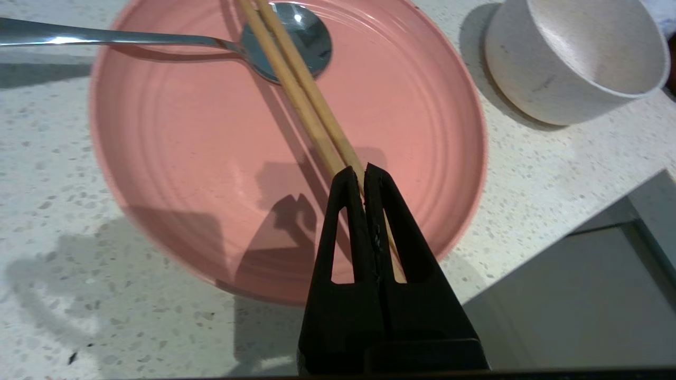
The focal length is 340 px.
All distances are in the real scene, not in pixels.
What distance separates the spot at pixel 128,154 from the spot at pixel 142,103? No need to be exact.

Approx. 29 mm.

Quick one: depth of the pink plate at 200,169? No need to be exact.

Approx. 172 mm.

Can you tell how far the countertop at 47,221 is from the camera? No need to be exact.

Approx. 151 mm.

